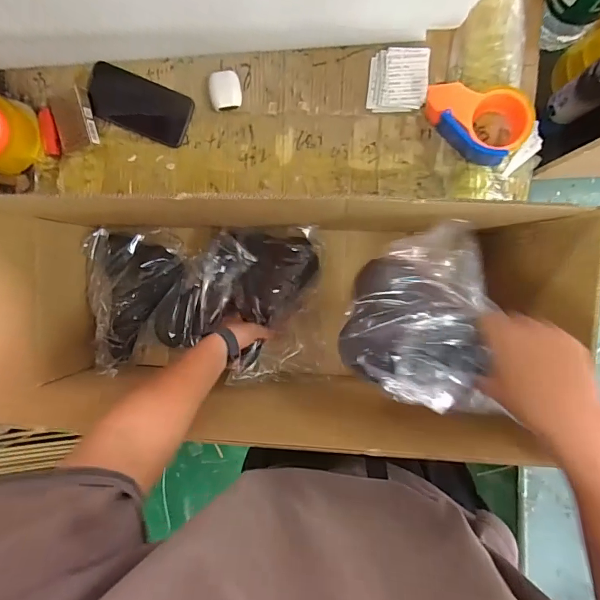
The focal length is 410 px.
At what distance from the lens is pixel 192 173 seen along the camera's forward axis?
2.144ft

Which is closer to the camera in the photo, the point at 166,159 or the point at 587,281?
the point at 587,281

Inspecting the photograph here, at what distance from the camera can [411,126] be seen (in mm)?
620

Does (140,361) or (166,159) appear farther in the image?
(140,361)

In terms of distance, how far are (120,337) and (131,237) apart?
0.194 m

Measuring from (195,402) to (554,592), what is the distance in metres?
0.692

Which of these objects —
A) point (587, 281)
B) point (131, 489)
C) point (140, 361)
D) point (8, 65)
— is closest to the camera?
point (131, 489)

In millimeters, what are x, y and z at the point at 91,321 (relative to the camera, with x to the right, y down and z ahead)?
(-409, 42, 807)

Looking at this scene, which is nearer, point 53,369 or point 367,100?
point 367,100

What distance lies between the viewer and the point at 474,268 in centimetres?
53.6

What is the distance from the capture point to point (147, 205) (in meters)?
0.585

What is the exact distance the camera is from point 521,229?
0.664m

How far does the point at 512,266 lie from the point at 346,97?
38.5 centimetres

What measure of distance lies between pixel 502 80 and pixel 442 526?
579mm

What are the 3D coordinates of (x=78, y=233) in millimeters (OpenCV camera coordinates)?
(-423, -127, 789)

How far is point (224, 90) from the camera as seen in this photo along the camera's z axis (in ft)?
2.007

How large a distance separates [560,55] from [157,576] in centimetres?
86.7

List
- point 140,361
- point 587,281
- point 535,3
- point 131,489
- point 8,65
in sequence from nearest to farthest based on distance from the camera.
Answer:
point 131,489, point 587,281, point 535,3, point 8,65, point 140,361

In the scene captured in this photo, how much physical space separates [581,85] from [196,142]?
0.551m

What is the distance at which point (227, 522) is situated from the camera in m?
0.324

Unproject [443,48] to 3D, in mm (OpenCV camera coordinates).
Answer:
(209, -367, 603)

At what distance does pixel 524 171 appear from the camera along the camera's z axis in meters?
0.608

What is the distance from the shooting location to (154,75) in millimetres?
641
